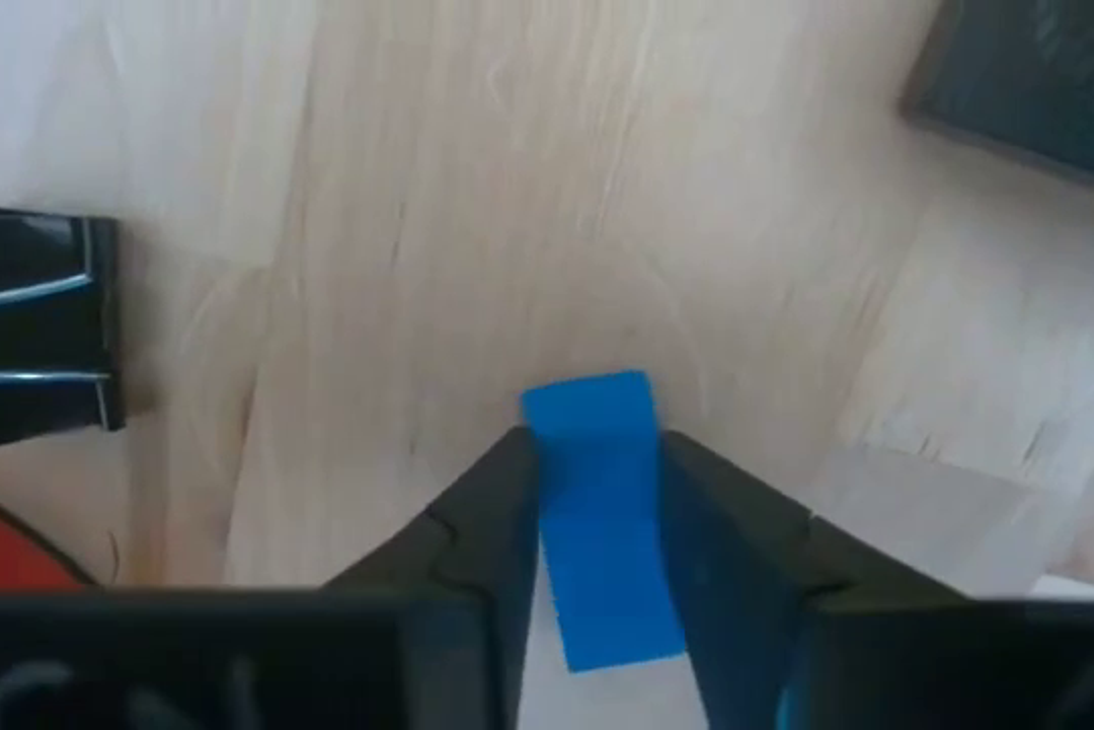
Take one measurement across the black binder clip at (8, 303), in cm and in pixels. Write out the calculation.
Real size: about 3.4 cm
Opposite edges: (8, 209), (8, 443)
Size in the image = 443 - 209 = 234 px
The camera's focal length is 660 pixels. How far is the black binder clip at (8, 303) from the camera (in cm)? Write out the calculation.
Distance from the camera = focal length * real size / size in the image = 660 * 3.4 / 234 = 9.6 cm
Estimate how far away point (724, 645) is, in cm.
7.9
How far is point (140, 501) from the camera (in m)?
0.10
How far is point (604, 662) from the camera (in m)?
0.10
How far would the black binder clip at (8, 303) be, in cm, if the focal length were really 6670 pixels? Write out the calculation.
Distance from the camera = focal length * real size / size in the image = 6670 * 3.4 / 234 = 96.9 cm
